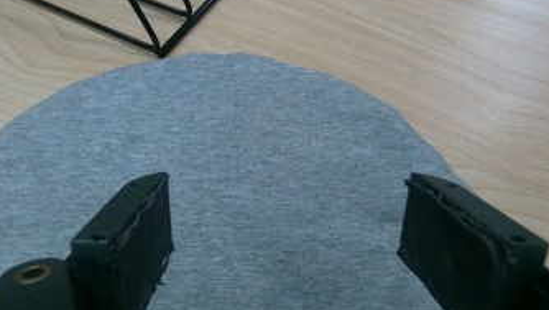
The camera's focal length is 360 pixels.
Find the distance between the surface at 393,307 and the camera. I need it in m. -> It's 0.136 m away.
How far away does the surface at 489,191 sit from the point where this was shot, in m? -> I'd estimate 0.172 m.
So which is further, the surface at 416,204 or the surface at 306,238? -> The surface at 306,238 lies farther out.
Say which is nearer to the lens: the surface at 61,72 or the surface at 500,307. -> Pretty sure it's the surface at 500,307.
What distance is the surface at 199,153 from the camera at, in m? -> Depth: 0.160 m.
